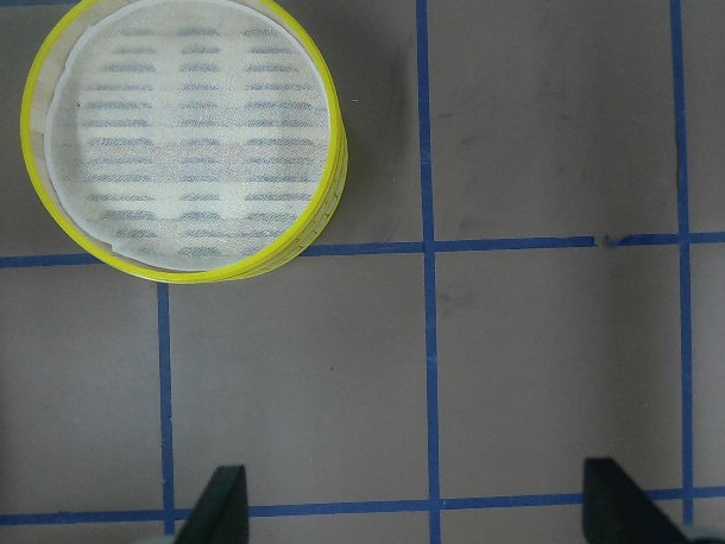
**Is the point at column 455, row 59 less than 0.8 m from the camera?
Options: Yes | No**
Yes

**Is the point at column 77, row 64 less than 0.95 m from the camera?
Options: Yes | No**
Yes

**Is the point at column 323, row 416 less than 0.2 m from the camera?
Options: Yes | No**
No

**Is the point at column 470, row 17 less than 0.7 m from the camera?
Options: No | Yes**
Yes

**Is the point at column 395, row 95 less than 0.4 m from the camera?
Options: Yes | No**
No

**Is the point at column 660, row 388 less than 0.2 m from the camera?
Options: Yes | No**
No

